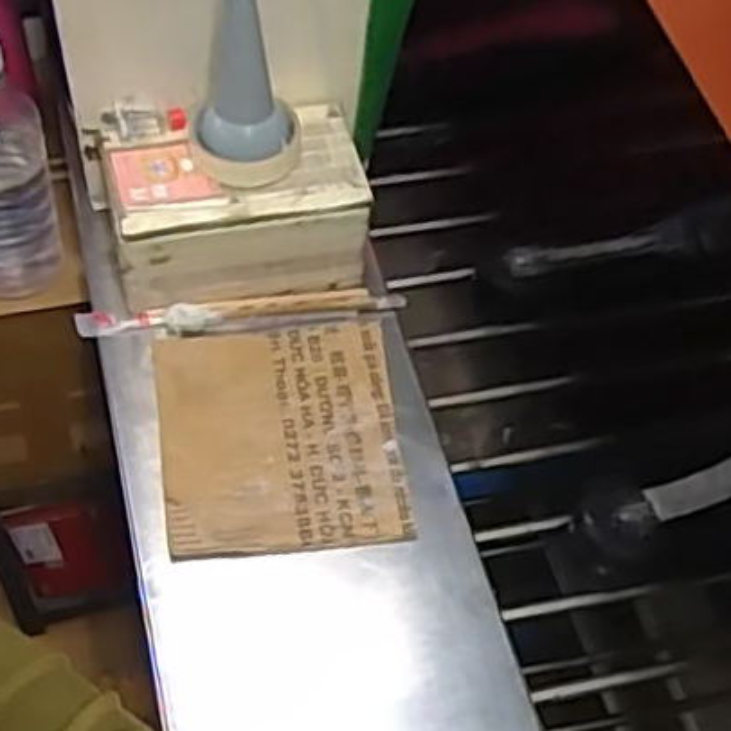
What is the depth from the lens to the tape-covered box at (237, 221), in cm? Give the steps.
Opposite edges: (107, 201), (372, 201)
True size parallel to the image plane ≈ 20.9 cm
Size in pixels = 372 − 107 = 265 px
Focal length ≈ 1030 px
Distance = focal length × true size / size in pixels = 1030 × 20.9 / 265 = 81.2 cm
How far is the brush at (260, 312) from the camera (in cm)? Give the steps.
Opposite edges: (75, 329), (404, 302)
True size parallel to the image plane ≈ 26.1 cm
Size in pixels = √((404 − 75)² + (329 − 302)²) = 330 px
Distance = focal length × true size / size in pixels = 1030 × 26.1 / 330 = 81.5 cm
